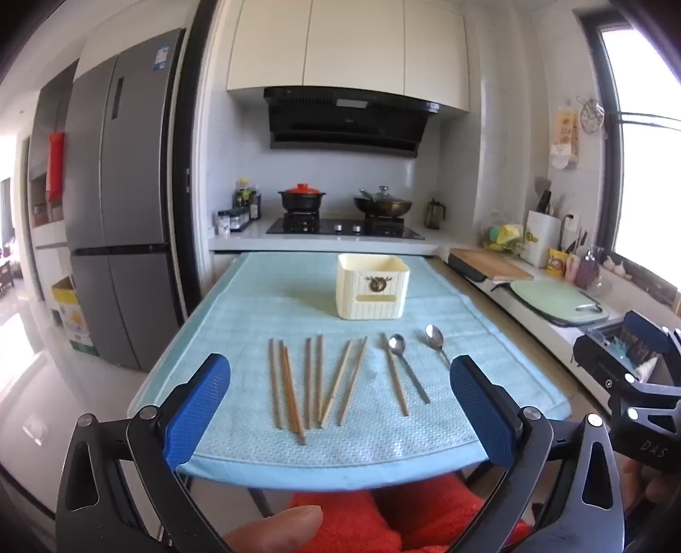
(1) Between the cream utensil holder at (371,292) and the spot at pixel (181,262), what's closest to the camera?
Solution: the cream utensil holder at (371,292)
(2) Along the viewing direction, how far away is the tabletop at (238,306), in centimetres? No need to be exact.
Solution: roughly 65 cm
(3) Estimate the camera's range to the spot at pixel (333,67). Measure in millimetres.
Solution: roughly 956 mm
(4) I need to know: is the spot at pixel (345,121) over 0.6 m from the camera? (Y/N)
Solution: Y
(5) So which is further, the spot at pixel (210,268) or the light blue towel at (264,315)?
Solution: the spot at pixel (210,268)
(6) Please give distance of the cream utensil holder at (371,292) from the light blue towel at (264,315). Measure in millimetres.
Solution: roughly 261 mm
